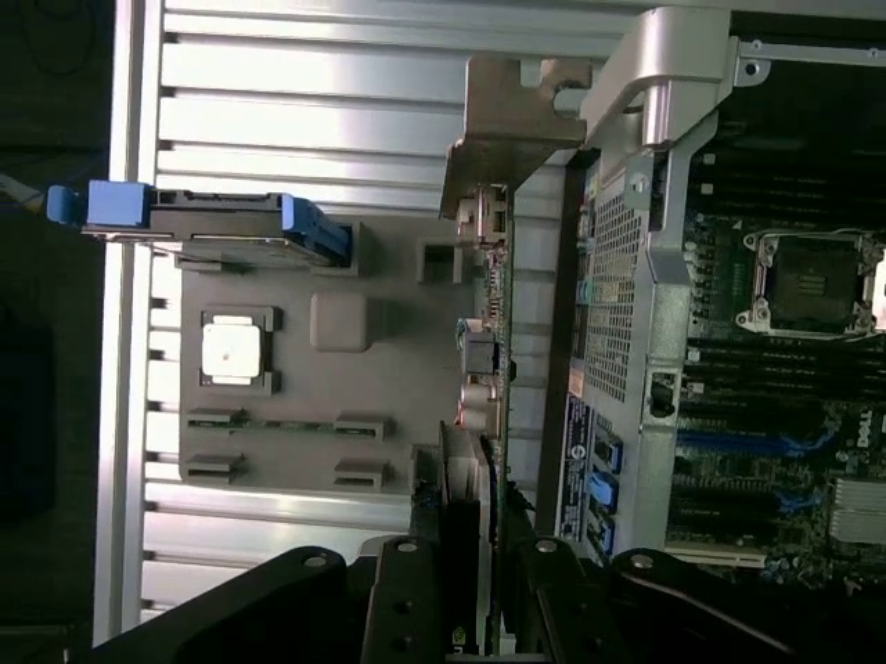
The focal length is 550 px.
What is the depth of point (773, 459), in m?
0.390
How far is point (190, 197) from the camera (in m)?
0.256
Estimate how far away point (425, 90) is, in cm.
40.2
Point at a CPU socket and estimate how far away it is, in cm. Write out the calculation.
Location: (813, 277)
Edges: (754, 280), (872, 287)
Size in pixels = sqrt((872 - 754)^2 + (287 - 280)^2) = 118 px
Physical size ≈ 8.0 cm
Depth = focal length * physical size / size in pixels = 550 * 8.0 / 118 = 37.3 cm
